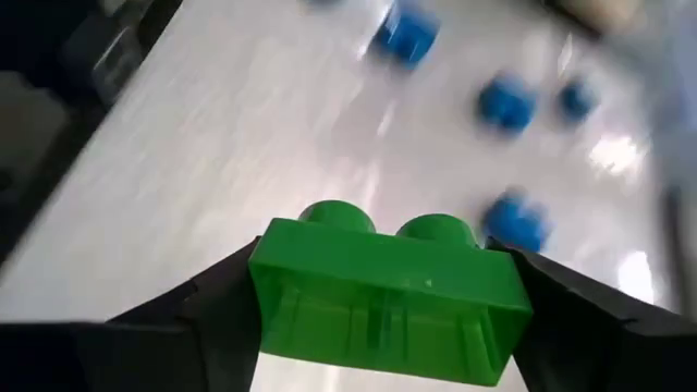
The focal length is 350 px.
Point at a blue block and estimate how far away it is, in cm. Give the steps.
Location: (405, 37)
Edges: (385, 20), (429, 48)
Size in the image = sqrt((429 - 385)**2 + (48 - 20)**2) = 52 px
Physical size ~ 6.1 cm
Depth = focal length * physical size / size in the image = 350 * 6.1 / 52 = 41.1 cm
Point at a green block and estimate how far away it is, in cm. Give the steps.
Location: (405, 303)
Edges: (250, 270), (531, 309)
Size in the image = sqrt((531 - 250)**2 + (309 - 270)**2) = 284 px
Physical size ~ 6.3 cm
Depth = focal length * physical size / size in the image = 350 * 6.3 / 284 = 7.8 cm
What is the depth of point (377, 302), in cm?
7.9
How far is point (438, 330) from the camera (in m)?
0.080
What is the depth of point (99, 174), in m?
0.277
